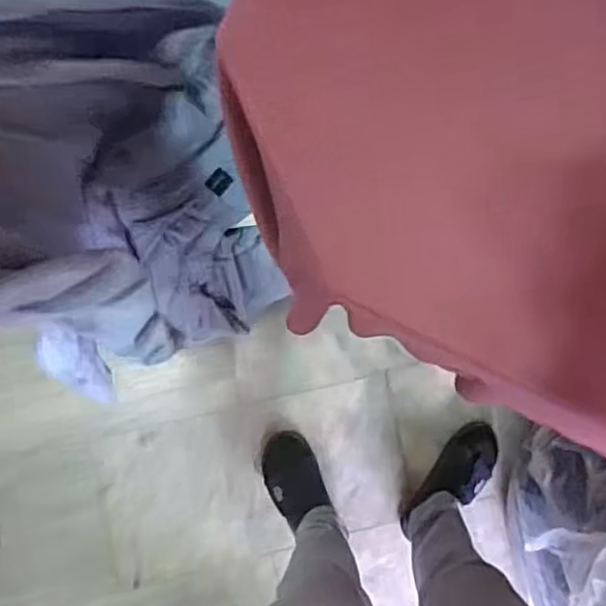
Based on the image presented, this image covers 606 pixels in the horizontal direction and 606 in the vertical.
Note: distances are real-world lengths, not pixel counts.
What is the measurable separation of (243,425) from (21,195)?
0.803m

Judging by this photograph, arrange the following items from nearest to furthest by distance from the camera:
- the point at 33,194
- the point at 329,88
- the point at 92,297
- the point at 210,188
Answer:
the point at 92,297 → the point at 329,88 → the point at 33,194 → the point at 210,188

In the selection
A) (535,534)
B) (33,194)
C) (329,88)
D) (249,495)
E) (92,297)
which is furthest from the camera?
(249,495)

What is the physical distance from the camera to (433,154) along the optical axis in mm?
600

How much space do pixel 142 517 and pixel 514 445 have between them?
2.429 ft

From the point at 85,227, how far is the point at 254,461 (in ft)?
2.414

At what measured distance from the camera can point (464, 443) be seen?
1.331 m

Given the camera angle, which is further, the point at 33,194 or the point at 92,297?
the point at 33,194

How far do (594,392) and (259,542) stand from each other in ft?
3.026

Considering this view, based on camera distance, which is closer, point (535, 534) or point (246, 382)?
point (535, 534)

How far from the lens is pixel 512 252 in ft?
1.929

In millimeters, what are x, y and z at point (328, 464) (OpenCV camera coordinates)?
(52, 320, 1363)

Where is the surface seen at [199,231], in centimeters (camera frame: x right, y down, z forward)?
(-11.5, -8.0, 78.4)

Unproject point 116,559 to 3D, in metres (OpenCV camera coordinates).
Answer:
(-0.356, 0.491, 1.343)

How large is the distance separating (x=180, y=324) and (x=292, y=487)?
0.625m

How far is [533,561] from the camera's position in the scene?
1.262 meters

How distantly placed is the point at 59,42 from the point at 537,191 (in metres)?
0.410

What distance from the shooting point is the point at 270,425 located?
1368 millimetres

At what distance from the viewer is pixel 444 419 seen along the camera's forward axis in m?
1.373

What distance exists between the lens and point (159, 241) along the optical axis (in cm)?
79.2

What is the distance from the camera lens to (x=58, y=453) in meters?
1.346

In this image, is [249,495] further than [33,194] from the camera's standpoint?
Yes

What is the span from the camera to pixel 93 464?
134.2 centimetres
